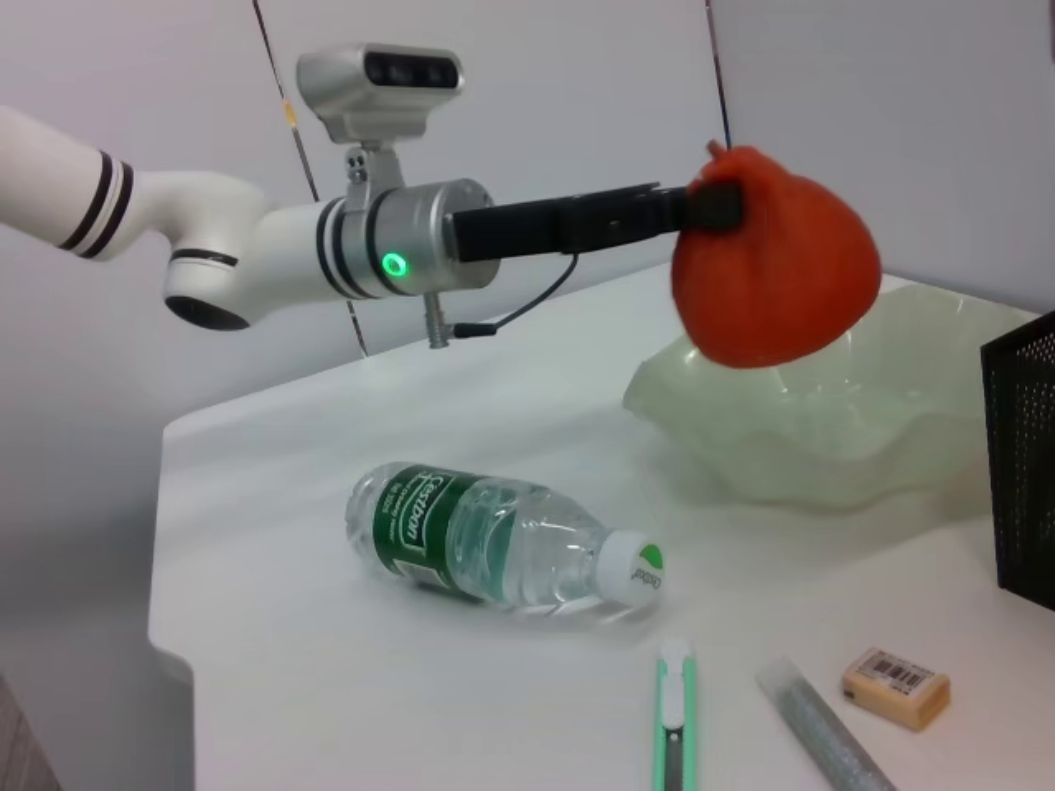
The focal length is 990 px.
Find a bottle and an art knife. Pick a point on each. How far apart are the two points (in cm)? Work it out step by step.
Bottle: pixel (497, 541), depth ≈ 46.8 cm
Art knife: pixel (675, 725), depth ≈ 37.3 cm
Gap across the image ≈ 8.9 cm
Depth gap = 46.8 - 37.3 = 9.5 cm
Distance = √(gap across the image² + depth gap²) = √(8.9² + 9.5²) = 13.0 cm
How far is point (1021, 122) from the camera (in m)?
0.653
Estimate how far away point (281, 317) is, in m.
0.926
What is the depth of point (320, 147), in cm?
90.7
